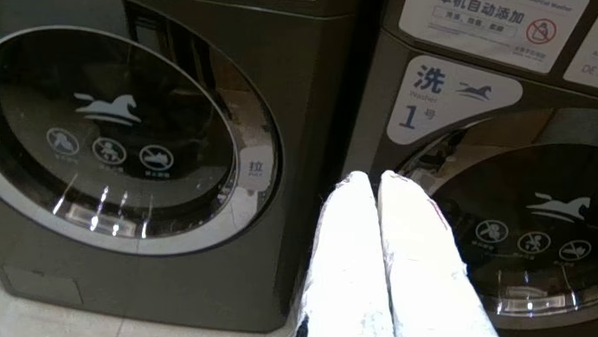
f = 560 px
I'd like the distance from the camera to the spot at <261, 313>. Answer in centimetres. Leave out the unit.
124.9

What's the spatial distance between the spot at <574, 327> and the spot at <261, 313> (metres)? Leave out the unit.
0.653

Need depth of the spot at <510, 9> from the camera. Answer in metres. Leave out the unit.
0.631

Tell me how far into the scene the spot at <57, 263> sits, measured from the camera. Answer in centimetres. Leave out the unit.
115.4

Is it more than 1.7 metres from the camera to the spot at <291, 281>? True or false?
False.

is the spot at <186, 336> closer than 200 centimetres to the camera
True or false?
True.

